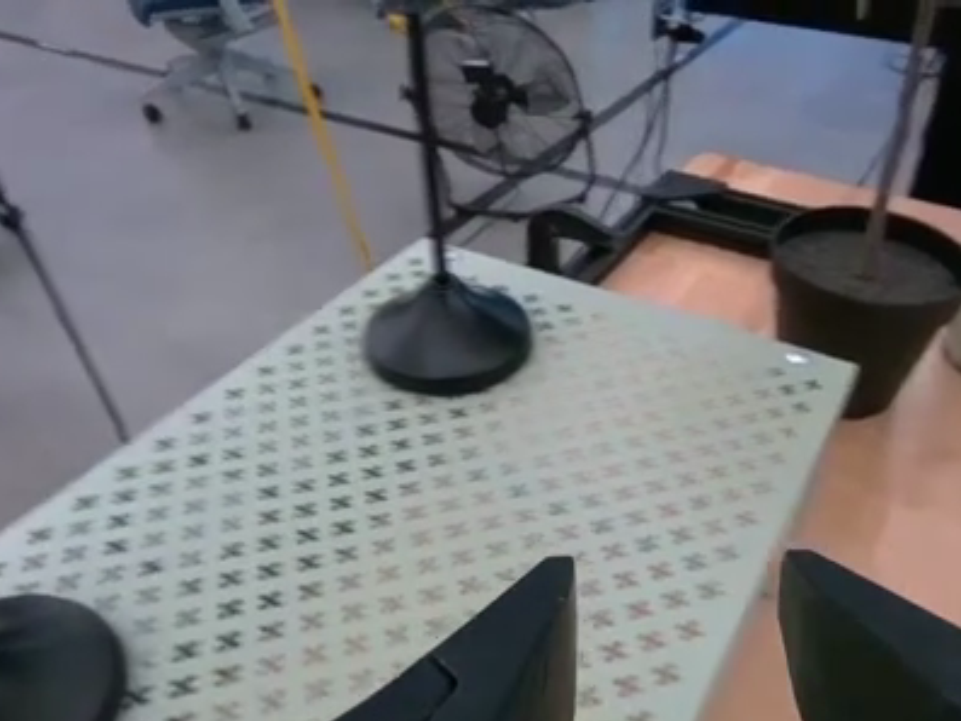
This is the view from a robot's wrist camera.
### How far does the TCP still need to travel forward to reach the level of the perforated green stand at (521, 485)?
145 millimeters

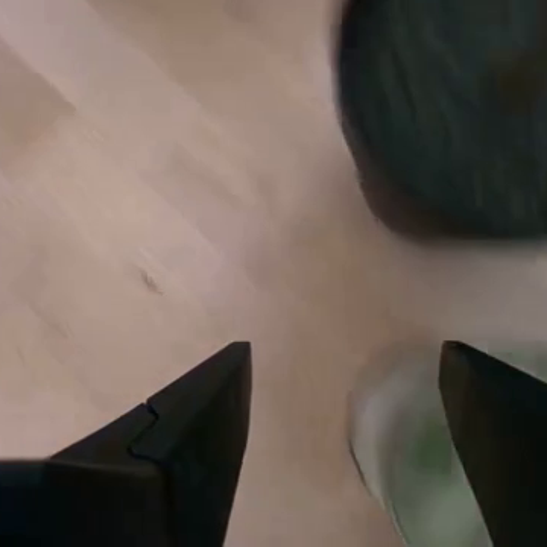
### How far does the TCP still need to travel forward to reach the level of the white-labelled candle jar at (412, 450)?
85 millimeters

